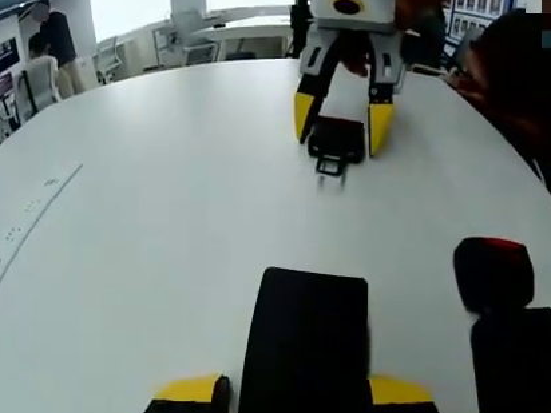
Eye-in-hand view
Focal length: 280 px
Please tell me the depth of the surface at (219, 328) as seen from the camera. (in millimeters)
138 millimeters.
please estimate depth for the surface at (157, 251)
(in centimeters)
18.1 centimeters.
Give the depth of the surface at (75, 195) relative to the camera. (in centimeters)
24.5 centimeters.
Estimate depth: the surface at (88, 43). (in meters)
3.429 meters.
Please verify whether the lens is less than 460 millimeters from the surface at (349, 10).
Yep.
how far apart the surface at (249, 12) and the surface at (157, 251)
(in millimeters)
4044 millimeters.
